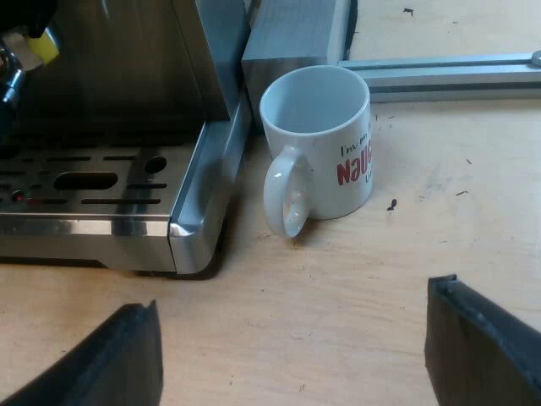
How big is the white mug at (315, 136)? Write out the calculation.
Actual span ~ 12.1 cm
Endpoints: (312, 66), (320, 219)
Span in the image = sqrt((320 - 312)**2 + (219 - 66)**2) = 153 px
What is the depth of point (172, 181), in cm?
40.5
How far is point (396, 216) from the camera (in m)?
0.42
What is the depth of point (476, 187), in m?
0.42
